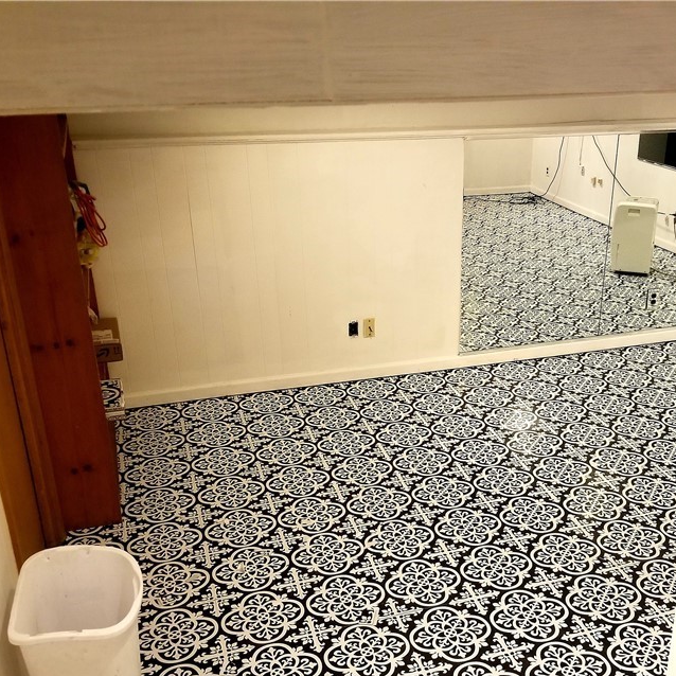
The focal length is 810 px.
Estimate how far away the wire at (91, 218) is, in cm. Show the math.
Endpoints: (75, 181), (102, 247)
Actual size ≈ 32.4 cm
Size in pixels = √((102 − 75)² + (247 − 181)²) = 71 px
Depth = focal length × actual size ÷ size in pixels = 810 × 32.4 ÷ 71 = 369.6 cm
